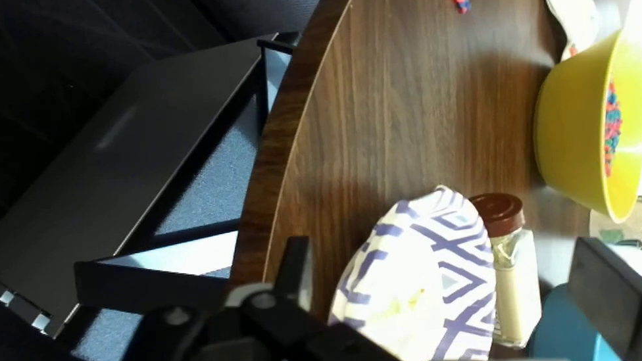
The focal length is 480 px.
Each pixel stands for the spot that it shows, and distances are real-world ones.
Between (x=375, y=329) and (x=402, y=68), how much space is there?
150 millimetres

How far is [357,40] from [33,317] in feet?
2.044

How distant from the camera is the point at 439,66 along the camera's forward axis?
0.308 meters

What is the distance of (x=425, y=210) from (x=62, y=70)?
1081mm

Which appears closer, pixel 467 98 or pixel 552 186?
pixel 467 98

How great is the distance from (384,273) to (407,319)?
31mm

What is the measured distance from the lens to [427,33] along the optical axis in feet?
0.970

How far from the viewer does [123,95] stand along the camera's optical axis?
1.090 meters

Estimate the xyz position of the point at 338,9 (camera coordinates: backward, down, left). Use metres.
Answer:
(-0.245, -0.085, -0.009)

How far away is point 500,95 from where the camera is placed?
374 millimetres

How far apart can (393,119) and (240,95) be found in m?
0.516

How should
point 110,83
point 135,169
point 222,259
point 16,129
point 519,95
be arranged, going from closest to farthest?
point 519,95 → point 222,259 → point 135,169 → point 16,129 → point 110,83

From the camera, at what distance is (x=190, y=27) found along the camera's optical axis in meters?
1.299

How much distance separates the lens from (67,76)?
109.8 cm

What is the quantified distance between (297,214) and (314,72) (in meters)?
0.068

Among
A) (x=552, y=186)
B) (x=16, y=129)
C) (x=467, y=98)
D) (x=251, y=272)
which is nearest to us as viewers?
(x=251, y=272)

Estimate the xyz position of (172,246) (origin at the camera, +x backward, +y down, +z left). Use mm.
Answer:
(-631, 85, 191)

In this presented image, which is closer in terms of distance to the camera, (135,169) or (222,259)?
(222,259)

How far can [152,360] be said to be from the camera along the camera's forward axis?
0.308ft

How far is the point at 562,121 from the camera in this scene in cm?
38.9

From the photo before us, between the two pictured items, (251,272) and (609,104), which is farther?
(609,104)

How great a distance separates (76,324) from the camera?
0.589 meters

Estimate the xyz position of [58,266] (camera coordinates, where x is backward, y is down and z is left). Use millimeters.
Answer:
(-706, 124, 373)
